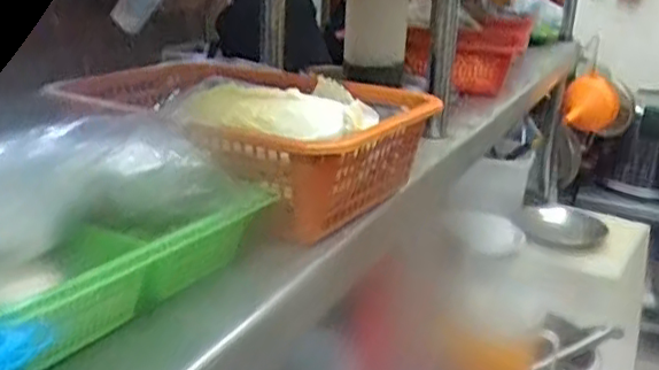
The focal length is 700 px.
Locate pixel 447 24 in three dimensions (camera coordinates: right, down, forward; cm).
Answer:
(13.5, -18.4, 80.9)

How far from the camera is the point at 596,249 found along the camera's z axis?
1539 mm

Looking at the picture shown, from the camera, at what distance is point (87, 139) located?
41.6cm

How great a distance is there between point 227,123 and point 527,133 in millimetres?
1583

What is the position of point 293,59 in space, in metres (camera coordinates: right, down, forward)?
(-0.050, -0.175, 0.983)

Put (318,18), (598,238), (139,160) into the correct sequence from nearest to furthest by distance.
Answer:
(139,160)
(318,18)
(598,238)

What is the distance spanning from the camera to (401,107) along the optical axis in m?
0.65

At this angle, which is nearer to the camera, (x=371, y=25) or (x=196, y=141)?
(x=196, y=141)

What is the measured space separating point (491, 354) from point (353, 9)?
547mm

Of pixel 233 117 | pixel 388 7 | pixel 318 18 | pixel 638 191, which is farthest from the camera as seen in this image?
pixel 638 191

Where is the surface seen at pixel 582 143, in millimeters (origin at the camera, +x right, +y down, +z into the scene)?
(825, -137, 2296)

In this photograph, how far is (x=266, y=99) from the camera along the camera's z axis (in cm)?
54.9

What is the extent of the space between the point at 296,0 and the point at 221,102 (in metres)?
0.39

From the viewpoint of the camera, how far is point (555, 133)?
7.627ft

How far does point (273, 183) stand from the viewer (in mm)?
520

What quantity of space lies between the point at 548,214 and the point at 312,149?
1.35m

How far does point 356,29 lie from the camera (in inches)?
30.32

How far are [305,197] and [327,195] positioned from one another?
17 millimetres

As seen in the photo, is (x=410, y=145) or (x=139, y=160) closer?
(x=139, y=160)

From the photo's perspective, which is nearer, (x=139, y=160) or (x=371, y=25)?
(x=139, y=160)

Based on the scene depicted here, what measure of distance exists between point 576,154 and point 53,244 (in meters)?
2.25

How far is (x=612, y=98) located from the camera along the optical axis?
7.697 feet

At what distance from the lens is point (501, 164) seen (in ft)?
5.53
